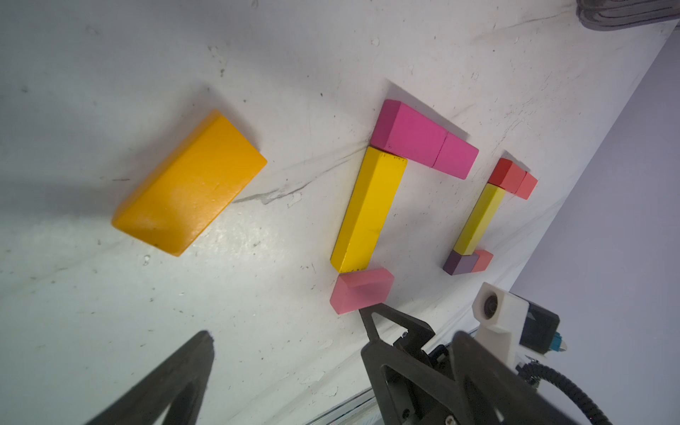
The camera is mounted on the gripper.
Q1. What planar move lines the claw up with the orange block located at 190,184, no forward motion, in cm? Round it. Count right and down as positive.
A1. -6, -5

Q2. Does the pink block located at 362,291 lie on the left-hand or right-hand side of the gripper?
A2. right

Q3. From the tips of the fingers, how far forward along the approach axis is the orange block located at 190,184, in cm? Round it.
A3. 3

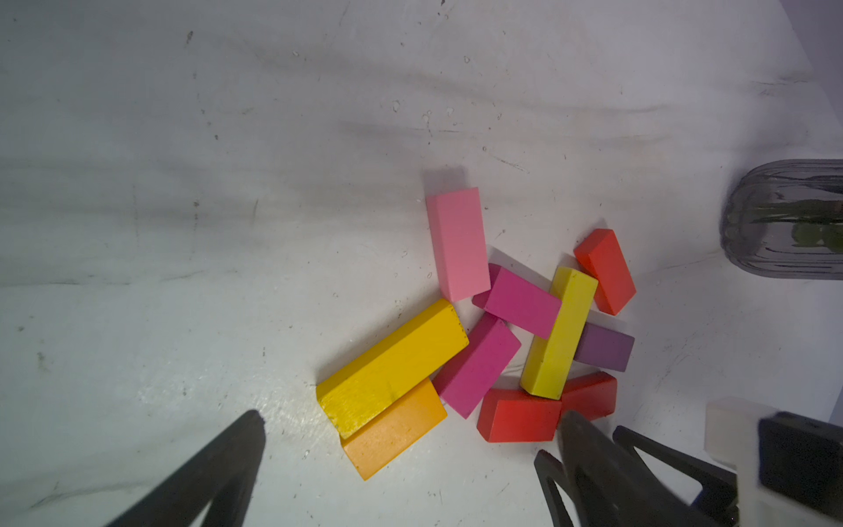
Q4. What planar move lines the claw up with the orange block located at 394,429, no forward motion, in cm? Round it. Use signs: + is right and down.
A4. -1, 7

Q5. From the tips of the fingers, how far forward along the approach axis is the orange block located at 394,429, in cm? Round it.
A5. 5

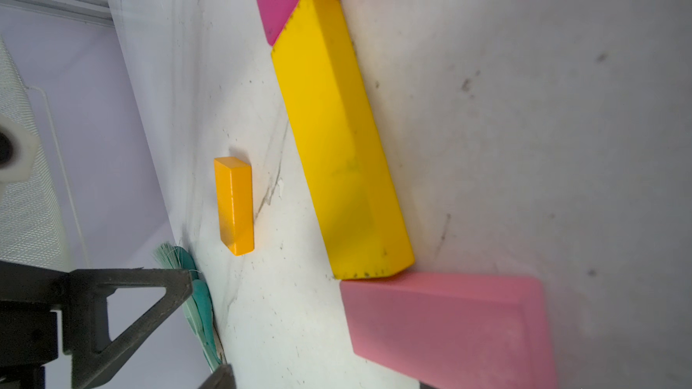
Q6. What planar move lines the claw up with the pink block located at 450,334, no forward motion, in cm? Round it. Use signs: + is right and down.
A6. 3, -3

